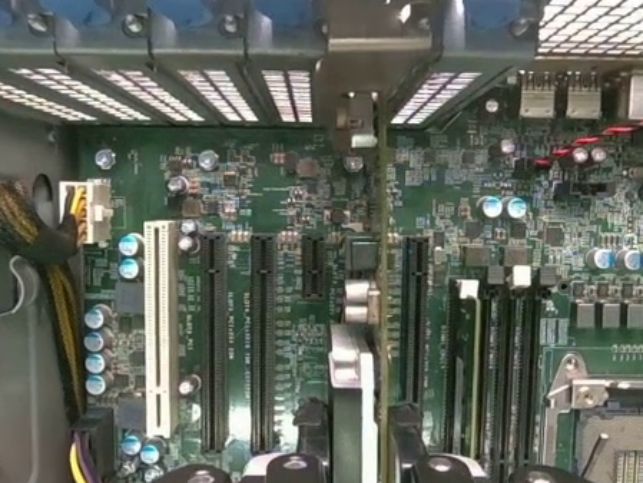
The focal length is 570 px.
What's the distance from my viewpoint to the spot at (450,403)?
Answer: 23.4 cm.
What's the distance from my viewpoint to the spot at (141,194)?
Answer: 23.1 cm.
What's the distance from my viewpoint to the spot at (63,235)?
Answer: 18.0 cm.
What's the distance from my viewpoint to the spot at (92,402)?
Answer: 23.3 cm.
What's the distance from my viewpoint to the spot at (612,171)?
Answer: 23.0 cm.
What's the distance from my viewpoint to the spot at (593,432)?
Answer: 23.4 cm.
